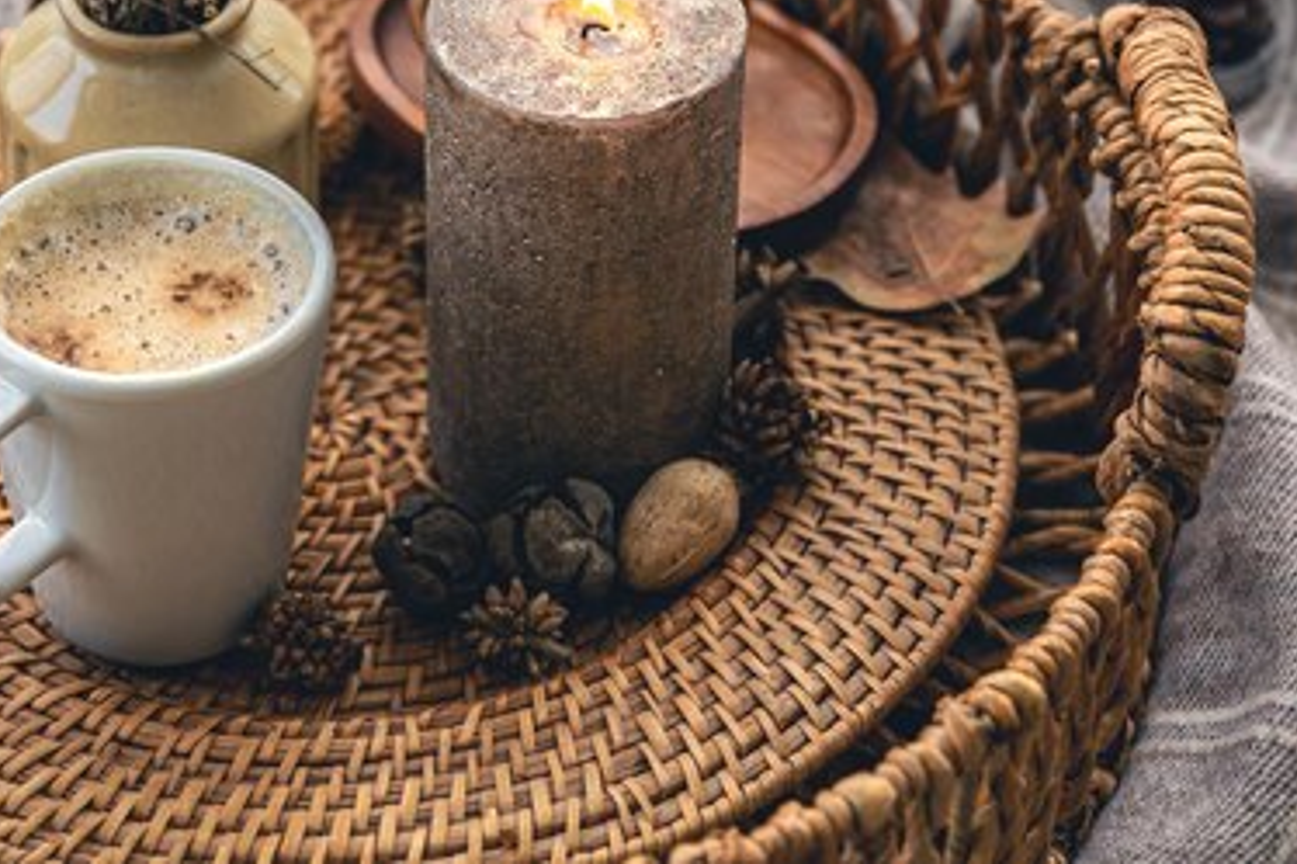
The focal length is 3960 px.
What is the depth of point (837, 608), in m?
0.841
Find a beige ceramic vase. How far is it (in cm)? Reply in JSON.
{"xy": [161, 88], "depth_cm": 88.8}
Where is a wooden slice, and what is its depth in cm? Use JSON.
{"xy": [778, 105], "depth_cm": 97.7}
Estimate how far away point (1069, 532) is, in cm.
87.4
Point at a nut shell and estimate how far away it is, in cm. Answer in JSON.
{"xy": [677, 525], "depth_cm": 85.3}
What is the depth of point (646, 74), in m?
0.827
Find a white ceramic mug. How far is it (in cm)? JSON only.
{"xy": [130, 452], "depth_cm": 81.3}
